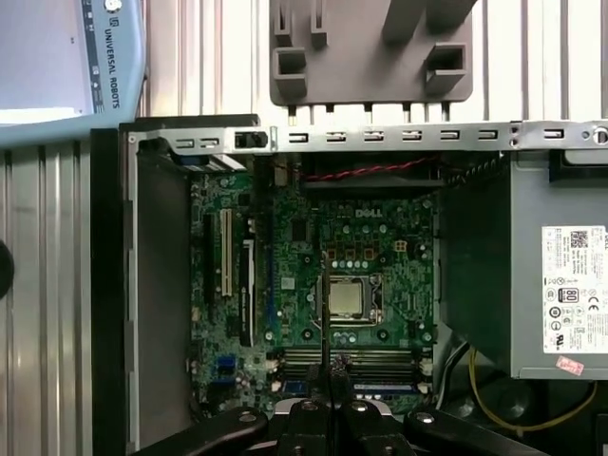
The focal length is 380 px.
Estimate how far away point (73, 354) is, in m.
0.408
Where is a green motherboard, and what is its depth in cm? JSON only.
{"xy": [258, 266], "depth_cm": 31.7}
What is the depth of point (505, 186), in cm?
23.5
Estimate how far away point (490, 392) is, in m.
0.375
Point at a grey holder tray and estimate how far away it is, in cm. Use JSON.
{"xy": [338, 51], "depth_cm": 38.6}
